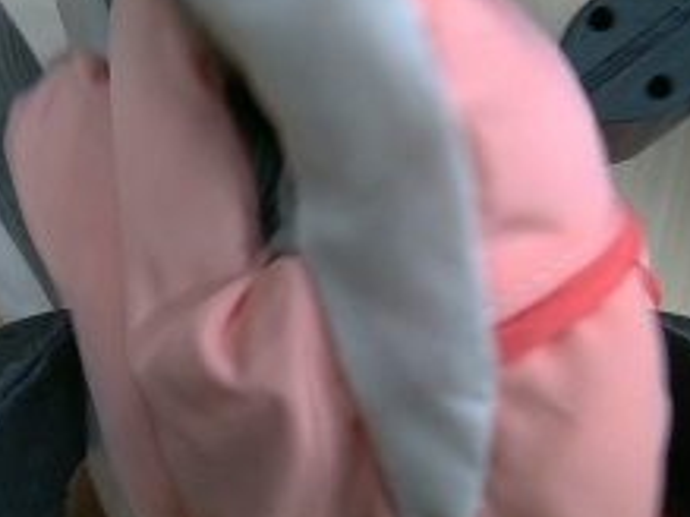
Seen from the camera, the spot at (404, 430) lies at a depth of 7 cm.
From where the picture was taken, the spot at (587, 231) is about 7 cm away.
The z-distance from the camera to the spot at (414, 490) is 7 cm.
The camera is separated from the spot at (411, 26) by 7 cm.
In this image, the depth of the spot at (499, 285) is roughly 7 cm.
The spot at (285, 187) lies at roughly 7 cm from the camera.
